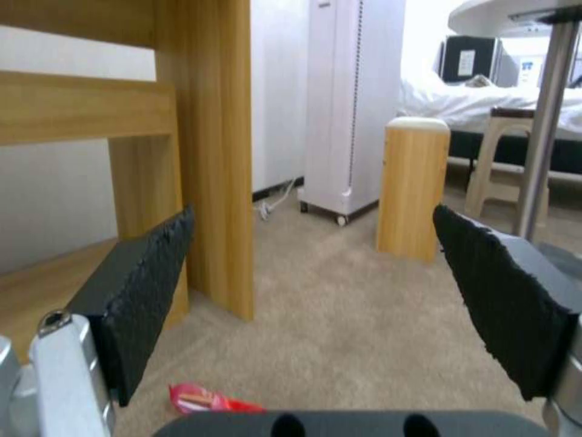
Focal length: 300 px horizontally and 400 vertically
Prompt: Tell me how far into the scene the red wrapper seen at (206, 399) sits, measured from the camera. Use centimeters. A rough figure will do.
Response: 56 cm

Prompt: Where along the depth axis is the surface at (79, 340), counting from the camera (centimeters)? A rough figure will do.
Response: 6 cm

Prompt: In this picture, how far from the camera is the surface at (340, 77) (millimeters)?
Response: 1265 mm

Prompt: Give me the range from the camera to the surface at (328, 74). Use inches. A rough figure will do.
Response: 51 in

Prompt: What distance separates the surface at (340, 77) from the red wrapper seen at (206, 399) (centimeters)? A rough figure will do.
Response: 107 cm

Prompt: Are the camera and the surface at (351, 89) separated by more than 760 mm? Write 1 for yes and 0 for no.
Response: 1

